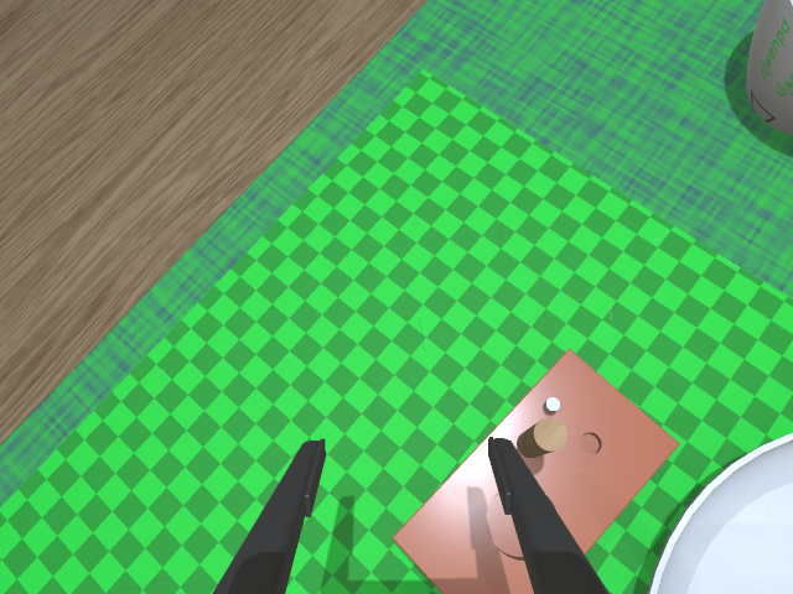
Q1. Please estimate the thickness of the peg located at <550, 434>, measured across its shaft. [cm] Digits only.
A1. 1

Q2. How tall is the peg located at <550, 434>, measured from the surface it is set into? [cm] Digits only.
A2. 5

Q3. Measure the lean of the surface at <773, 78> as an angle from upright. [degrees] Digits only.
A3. 14

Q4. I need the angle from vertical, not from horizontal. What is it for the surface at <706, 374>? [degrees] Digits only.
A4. 90

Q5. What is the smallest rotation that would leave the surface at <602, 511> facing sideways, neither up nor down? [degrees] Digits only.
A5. 90

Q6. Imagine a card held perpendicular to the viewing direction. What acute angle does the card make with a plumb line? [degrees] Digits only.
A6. 71

